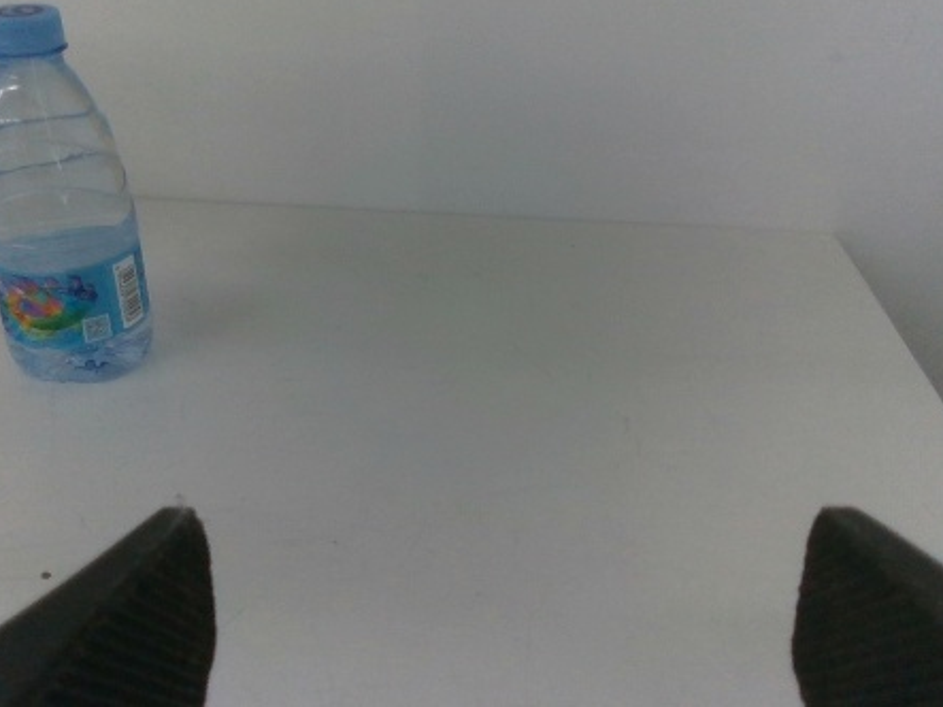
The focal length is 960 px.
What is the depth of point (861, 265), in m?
0.639
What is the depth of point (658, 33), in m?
0.572
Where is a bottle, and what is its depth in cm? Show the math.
Location: (56, 205)
Edges: (24, 4), (81, 379)
Size in pixels = √((81 − 24)² + (379 − 4)²) = 379 px
Actual size ≈ 16.2 cm
Distance from the camera = focal length × actual size / size in pixels = 960 × 16.2 / 379 = 41.0 cm
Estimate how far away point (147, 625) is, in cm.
9.6
